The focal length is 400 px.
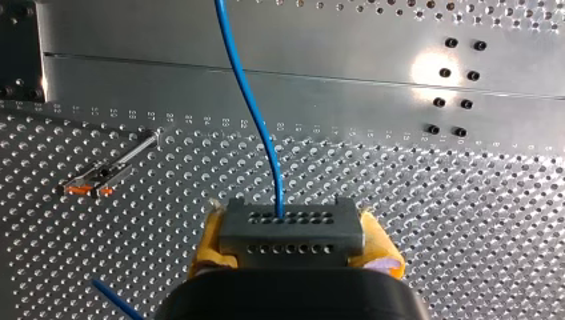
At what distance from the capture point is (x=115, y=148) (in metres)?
0.444

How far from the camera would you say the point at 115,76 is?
0.421 meters

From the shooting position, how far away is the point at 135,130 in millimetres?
438

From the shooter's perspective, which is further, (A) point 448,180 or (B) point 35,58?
(A) point 448,180

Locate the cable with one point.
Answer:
[257, 114]

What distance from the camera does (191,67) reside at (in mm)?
420

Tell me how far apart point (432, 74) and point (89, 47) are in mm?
354

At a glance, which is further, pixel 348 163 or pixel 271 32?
pixel 348 163

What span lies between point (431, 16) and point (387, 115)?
0.346 ft

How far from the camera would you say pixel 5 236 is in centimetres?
47.7

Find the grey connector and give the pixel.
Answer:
(291,231)

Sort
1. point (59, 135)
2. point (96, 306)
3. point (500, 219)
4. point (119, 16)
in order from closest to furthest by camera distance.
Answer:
point (119, 16), point (59, 135), point (500, 219), point (96, 306)

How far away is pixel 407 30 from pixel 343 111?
0.102 meters

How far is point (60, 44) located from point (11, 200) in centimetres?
19.1

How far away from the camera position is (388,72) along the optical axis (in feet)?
1.381

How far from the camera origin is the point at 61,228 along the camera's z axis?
1.555ft

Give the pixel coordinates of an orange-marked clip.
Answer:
(92,184)

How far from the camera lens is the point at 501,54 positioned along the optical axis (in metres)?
0.416

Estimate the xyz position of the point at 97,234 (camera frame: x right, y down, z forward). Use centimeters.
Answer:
(-22.1, 7.4, 47.8)

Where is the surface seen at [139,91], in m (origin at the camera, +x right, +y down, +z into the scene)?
(-0.153, -0.085, 0.426)
